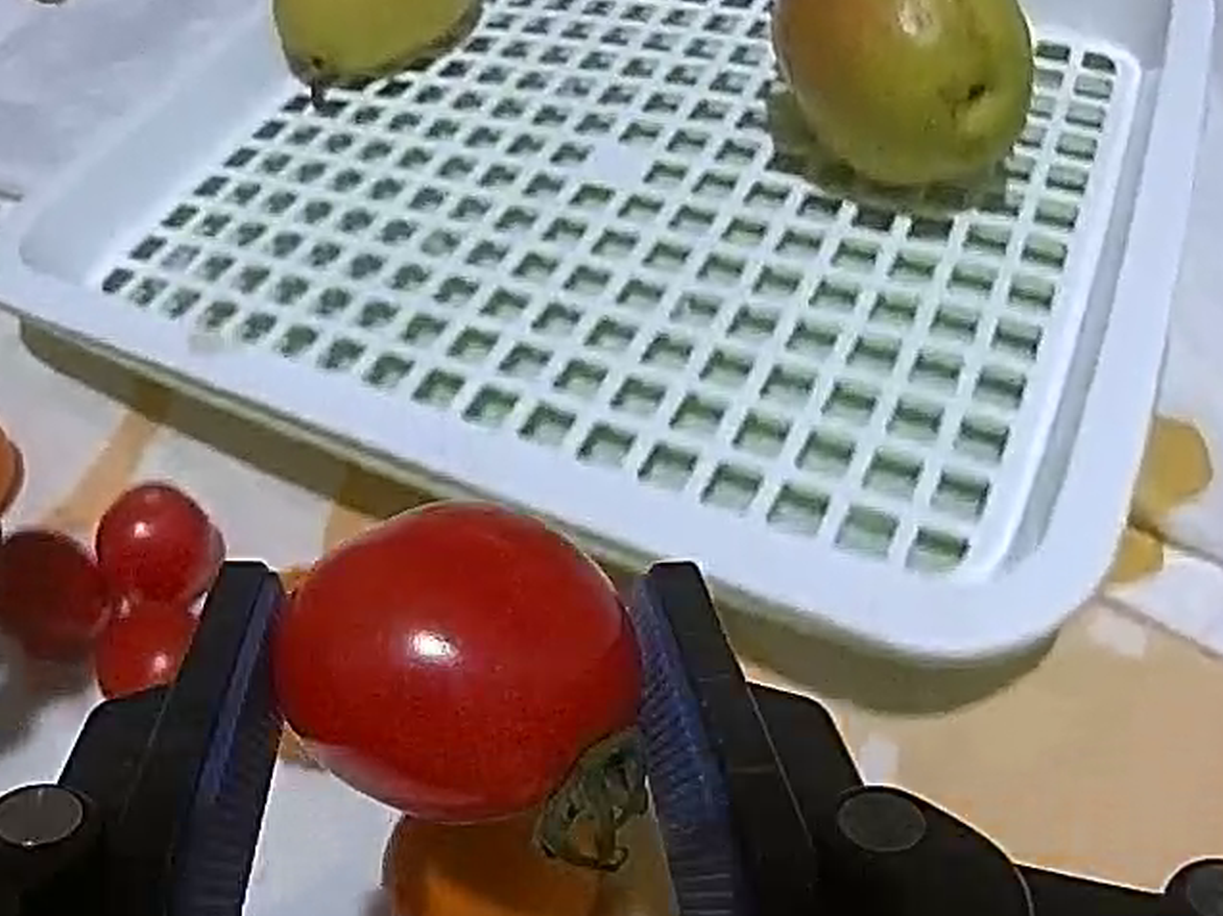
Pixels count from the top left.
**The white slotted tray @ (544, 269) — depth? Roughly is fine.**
32 cm

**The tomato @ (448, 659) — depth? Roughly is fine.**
10 cm

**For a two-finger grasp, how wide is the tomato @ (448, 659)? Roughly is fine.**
3 cm

